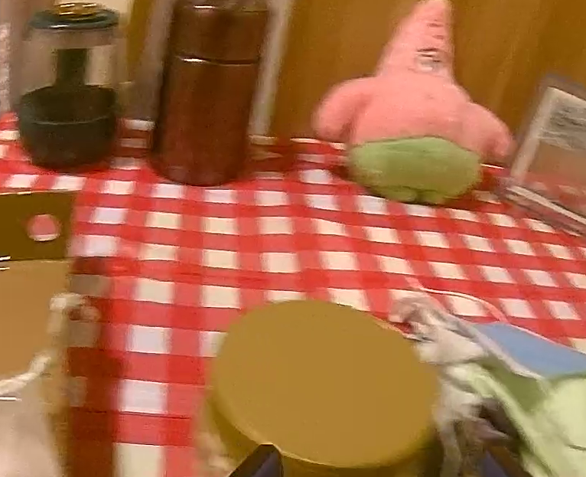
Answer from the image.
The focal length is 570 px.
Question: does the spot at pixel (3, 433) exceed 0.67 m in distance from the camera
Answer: No.

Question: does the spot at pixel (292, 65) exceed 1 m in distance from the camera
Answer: No.

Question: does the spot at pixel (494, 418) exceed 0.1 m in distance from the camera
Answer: Yes.

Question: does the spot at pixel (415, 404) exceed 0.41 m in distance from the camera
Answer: No.

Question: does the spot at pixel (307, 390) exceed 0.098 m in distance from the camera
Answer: Yes.

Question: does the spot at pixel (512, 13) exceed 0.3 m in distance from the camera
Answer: Yes.

